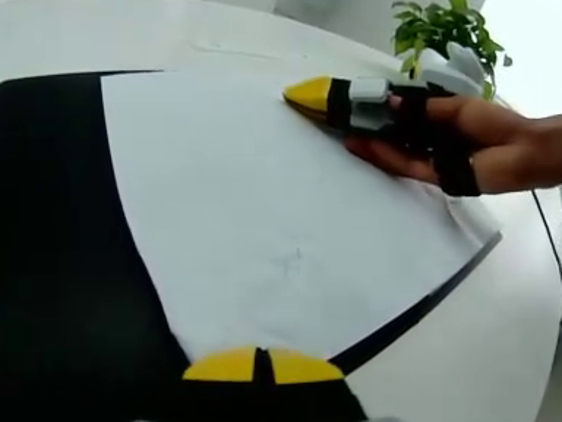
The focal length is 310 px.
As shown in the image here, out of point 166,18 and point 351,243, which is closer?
point 351,243

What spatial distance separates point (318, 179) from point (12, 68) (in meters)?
0.338

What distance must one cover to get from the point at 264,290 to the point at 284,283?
0.012m

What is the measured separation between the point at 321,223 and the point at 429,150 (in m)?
0.122

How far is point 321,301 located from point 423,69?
21.9cm

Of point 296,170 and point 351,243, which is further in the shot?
point 296,170

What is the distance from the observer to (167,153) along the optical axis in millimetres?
195

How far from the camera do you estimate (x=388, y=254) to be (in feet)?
0.632

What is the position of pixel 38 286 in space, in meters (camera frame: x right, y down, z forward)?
(-0.105, 0.034, 0.102)

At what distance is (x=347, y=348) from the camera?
139 millimetres

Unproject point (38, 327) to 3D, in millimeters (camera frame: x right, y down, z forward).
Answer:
(-98, 49, 91)

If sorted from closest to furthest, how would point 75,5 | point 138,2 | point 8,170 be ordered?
point 8,170 → point 75,5 → point 138,2

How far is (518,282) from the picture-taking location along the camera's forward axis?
0.259m

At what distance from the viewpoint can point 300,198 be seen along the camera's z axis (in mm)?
205

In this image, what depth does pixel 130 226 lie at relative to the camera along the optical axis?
5.66 inches

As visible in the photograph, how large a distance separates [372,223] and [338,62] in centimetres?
57.7

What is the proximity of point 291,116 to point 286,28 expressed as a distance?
2.188 ft

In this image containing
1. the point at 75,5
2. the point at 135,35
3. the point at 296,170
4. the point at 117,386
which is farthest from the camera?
the point at 75,5

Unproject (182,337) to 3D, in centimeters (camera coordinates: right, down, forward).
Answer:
(-4.0, 5.2, 11.5)

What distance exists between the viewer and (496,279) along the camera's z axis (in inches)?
9.62

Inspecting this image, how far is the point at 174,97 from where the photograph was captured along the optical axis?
0.830 ft

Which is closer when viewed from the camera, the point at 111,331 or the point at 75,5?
the point at 111,331

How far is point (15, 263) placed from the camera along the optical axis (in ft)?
0.335
